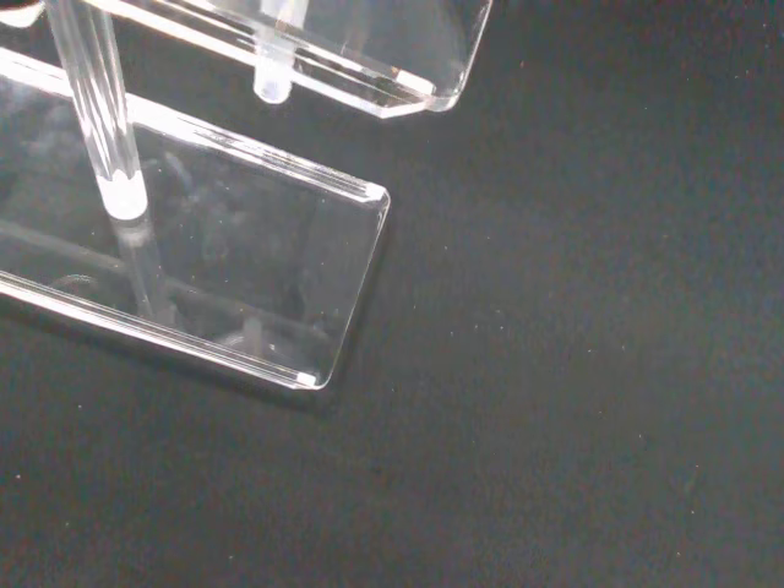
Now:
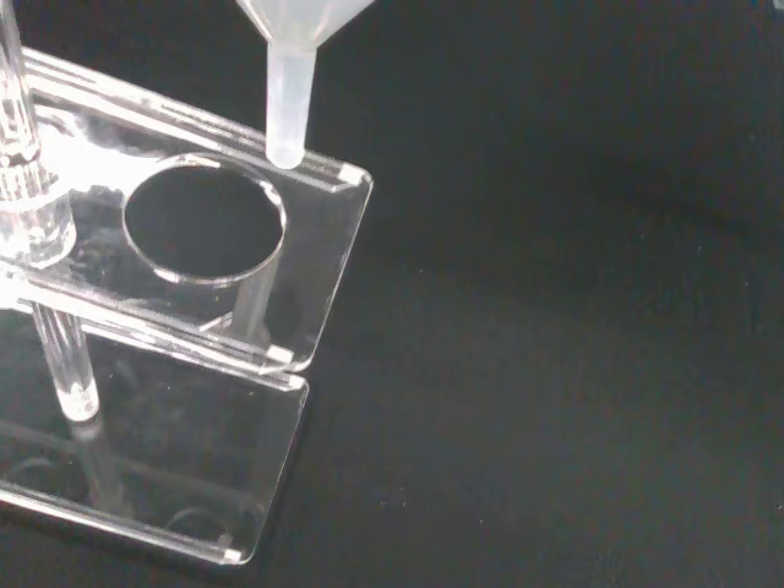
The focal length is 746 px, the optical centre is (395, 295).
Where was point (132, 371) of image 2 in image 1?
[184, 167]
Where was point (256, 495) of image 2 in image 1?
[331, 313]
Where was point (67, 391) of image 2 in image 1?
[110, 179]
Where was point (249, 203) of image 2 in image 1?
out of view
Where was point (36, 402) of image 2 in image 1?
[73, 196]
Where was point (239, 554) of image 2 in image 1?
[313, 378]
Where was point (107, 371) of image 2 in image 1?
[155, 164]
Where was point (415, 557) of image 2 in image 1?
[512, 392]
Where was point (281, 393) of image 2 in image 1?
[357, 204]
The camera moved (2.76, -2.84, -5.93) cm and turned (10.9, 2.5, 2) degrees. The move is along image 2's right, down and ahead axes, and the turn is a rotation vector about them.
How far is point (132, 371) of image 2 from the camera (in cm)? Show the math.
Match in image 1: (184, 167)
Lens distortion: small
With the camera's turn undone = (184, 167) rotated by (-10.9, -2.5, -2) degrees = (150, 317)
Shift in y = 317 − 371 = -54 px
Pixels from centre = 317 − 295 = 22 px
Depth = (focal length × move down − pixels from centre × move ahead) / shift = (746 × (-2.84) − 22 × (-5.93)) / (-54) = (-2118.64 − (-130.46)) / (-54) = -1988.18 / (-54) = 36.8 cm
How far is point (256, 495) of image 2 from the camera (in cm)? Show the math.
Match in image 1: (331, 313)
Lens distortion: small
With the camera's turn undone = (331, 313) rotated by (-10.9, -2.5, -2) degrees = (299, 461)
Shift in x = 299 − 256 = 43 px
Pixels from centre = 299 − 395 = -96 px
Depth = (focal length × move right − pixels from centre × move ahead) / shift = (746 × 2.76 − (-96) × (-5.93)) / 43 = (2058.96 − 569.28) / 43 = 1489.68 / 43 = 34.6 cm
